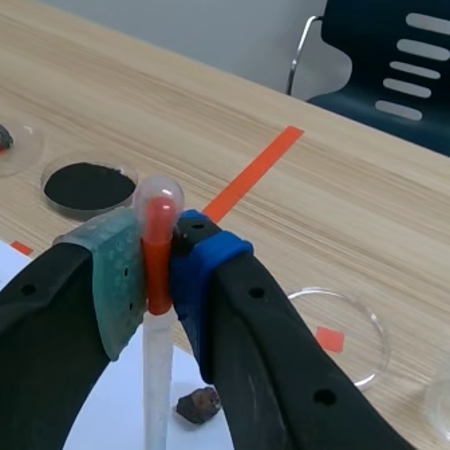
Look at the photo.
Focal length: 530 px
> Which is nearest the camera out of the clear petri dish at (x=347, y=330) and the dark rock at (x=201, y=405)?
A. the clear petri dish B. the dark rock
B.
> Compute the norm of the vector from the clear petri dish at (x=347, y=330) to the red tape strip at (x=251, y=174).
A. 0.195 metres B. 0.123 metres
A.
